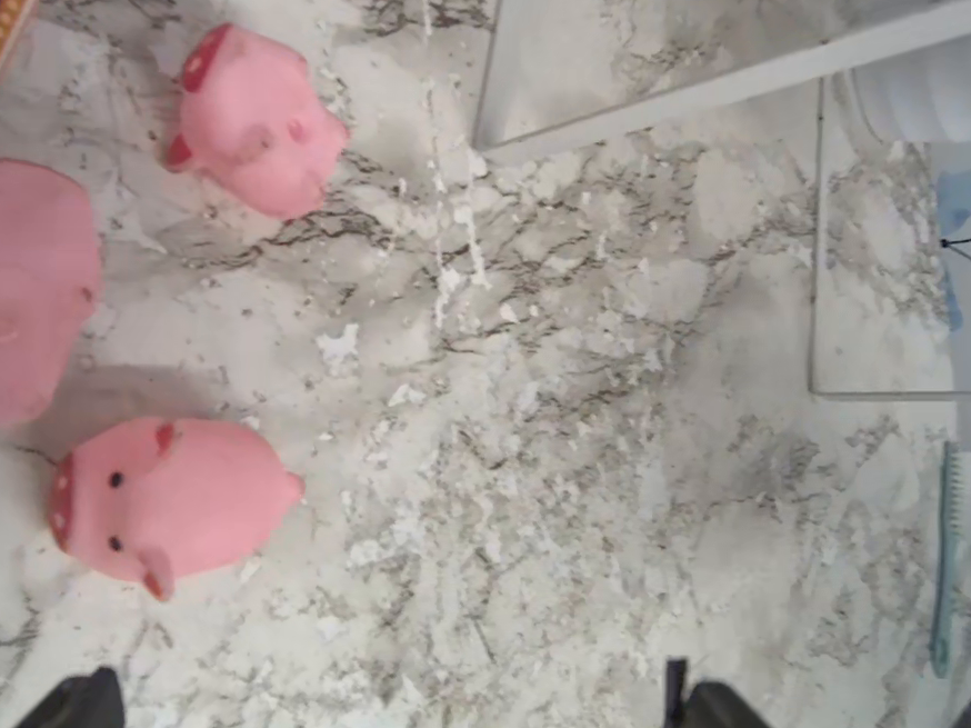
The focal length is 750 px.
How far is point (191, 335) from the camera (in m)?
0.180
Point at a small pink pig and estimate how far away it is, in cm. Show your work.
Position in the image: (172, 497)
Opposite edges: (130, 420), (211, 569)
Size in the image = √((211 - 130)² + (569 - 420)²) = 170 px
Actual size ≈ 3.3 cm
Depth = focal length · actual size / size in the image = 750 · 3.3 / 170 = 14.6 cm
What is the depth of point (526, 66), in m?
0.274
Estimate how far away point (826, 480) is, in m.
0.423
